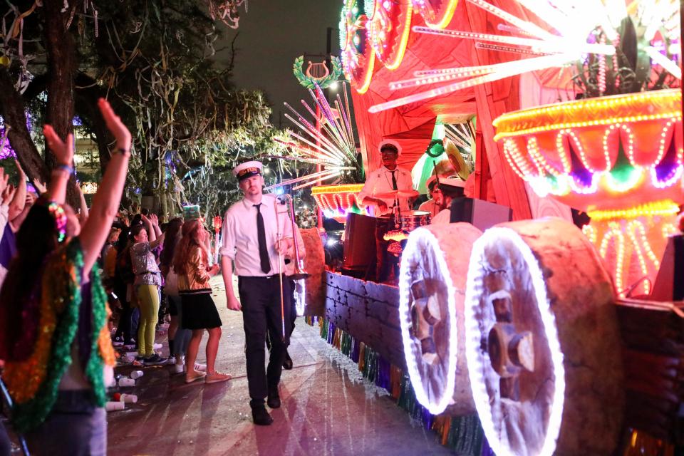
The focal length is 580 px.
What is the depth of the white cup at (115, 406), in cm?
528.1
